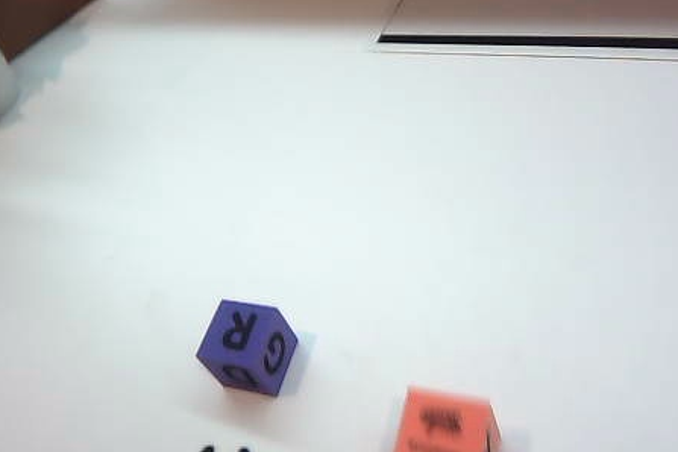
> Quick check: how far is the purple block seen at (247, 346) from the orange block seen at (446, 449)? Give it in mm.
Around 160 mm, point to point.
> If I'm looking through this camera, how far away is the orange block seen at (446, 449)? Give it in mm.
Estimated at 403 mm.
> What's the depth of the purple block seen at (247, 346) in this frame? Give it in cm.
I'd say 49.7 cm.
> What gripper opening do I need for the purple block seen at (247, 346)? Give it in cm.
Around 6.6 cm, I'd say.
